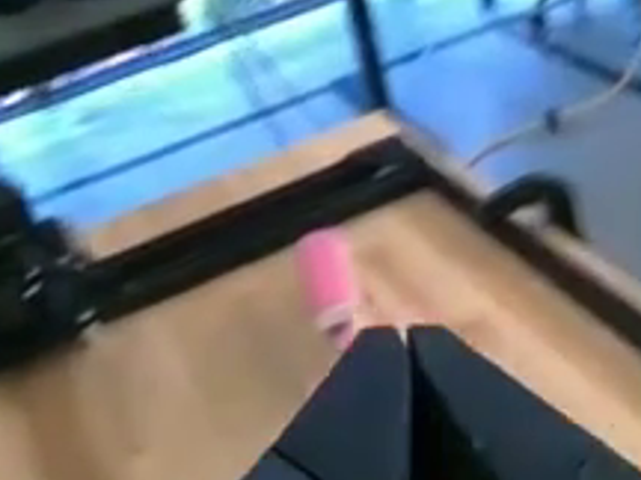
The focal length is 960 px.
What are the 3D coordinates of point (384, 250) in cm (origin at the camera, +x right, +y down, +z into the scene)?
(5.4, 0.8, 81.9)

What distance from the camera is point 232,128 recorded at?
3.569m

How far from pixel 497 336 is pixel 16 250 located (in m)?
0.382

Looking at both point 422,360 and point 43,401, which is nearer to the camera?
point 422,360

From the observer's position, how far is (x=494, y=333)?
689mm

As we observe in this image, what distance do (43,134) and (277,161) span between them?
10.310ft

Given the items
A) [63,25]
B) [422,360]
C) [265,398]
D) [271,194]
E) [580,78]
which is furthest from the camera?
[580,78]

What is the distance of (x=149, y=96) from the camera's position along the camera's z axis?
4042 mm

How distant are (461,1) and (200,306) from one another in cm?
367.3

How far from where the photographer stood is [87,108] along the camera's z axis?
406.4cm

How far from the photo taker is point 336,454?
73 mm

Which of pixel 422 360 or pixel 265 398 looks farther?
pixel 265 398

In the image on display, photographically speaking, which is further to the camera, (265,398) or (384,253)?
(384,253)

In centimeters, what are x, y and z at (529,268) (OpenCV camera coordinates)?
(16.2, 2.1, 74.8)

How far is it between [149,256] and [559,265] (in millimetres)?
365

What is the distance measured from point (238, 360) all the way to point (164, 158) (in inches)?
111.44

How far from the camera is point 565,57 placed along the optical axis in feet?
11.655

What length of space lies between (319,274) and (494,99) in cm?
283.8

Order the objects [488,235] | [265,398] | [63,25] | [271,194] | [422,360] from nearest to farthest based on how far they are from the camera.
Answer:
[422,360], [265,398], [488,235], [271,194], [63,25]

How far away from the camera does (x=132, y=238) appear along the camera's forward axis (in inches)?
35.99

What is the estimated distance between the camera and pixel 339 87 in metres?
3.694

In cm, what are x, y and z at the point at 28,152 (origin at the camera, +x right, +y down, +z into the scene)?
(-115.4, -34.8, 378.2)

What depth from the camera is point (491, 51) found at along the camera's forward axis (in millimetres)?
3761
